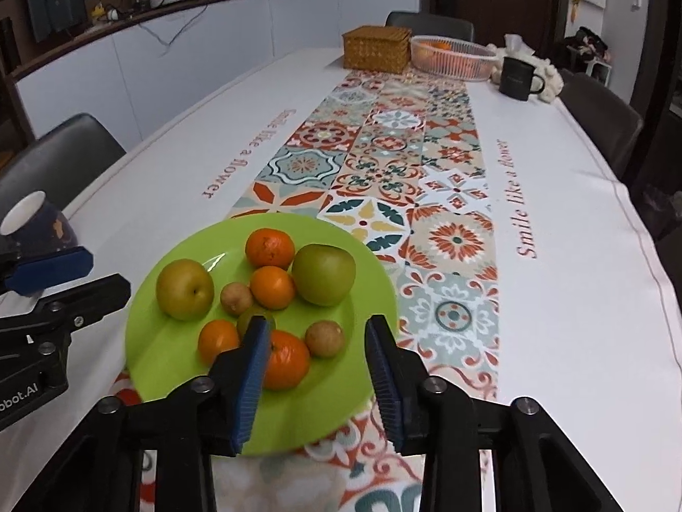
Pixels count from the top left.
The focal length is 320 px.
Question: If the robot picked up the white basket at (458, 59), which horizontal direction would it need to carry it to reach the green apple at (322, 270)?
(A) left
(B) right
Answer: (A)

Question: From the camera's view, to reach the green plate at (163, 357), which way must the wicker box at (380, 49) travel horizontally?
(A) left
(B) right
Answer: (A)

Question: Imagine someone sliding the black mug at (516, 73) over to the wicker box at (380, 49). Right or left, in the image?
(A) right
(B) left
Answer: (B)

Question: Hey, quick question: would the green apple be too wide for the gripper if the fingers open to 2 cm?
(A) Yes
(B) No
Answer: (A)

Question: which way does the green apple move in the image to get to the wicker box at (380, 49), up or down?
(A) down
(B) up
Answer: (B)

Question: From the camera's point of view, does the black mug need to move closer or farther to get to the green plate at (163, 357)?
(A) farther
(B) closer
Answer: (B)

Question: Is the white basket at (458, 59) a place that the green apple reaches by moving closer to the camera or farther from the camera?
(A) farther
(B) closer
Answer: (A)

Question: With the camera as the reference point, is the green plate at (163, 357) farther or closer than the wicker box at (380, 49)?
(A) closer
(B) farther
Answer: (A)

